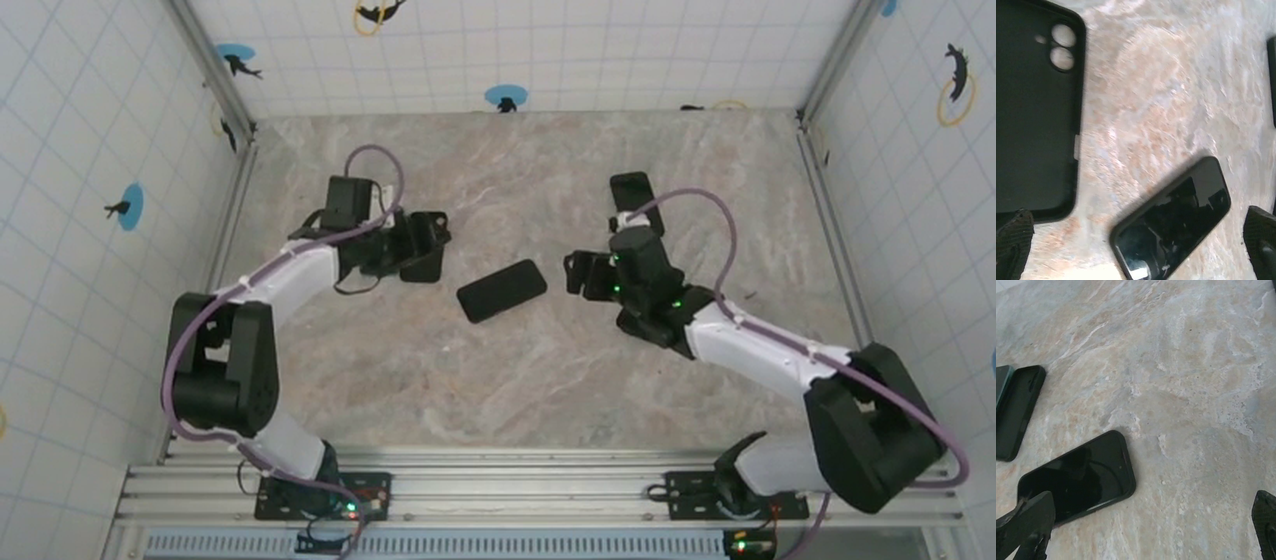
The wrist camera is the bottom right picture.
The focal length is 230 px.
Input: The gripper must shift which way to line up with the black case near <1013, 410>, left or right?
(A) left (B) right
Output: (A)
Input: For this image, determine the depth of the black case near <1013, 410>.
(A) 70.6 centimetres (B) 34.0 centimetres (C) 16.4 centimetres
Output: (B)
